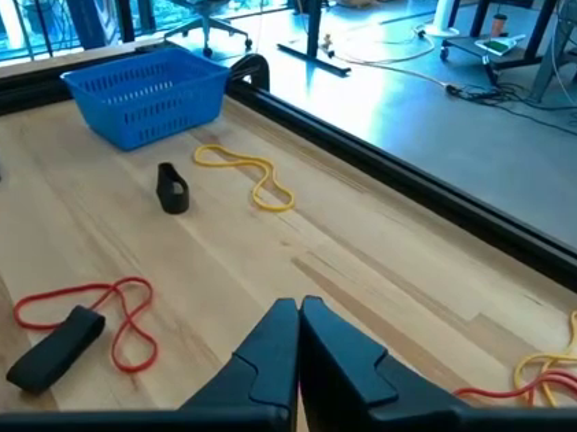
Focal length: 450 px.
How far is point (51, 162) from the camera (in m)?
0.443
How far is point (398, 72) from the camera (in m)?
3.055
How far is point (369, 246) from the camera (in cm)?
34.8
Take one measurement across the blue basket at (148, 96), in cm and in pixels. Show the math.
Real size ≈ 16.0 cm
Edges: (83, 115), (226, 78)
Size in pixels = √((226 - 83)² + (115 - 78)²) = 148 px
